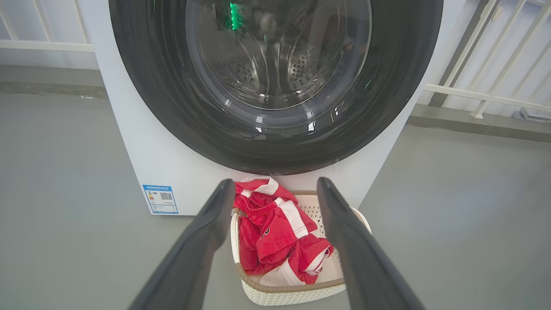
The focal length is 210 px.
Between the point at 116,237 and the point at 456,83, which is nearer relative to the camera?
the point at 116,237

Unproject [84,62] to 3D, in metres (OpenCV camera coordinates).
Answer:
(-1.019, -0.465, 1.055)

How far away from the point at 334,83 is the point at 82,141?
97.6cm

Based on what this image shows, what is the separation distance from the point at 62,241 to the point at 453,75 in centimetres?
197.2

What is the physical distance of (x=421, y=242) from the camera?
604mm

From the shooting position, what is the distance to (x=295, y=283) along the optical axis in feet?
1.308

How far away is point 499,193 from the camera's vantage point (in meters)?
0.813

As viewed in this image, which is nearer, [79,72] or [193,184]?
[193,184]

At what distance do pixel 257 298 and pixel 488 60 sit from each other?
5.580 feet

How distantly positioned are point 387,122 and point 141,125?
0.472m

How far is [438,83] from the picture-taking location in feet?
4.425

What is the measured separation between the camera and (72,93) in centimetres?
102.3

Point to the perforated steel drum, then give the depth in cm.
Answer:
(267, 56), 37.2 cm

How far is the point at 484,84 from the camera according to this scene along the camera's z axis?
126.0 cm

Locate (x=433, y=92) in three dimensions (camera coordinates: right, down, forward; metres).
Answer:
(1.058, -0.383, 1.368)

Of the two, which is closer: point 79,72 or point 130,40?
point 130,40

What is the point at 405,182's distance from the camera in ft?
2.710

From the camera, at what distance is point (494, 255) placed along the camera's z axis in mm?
587
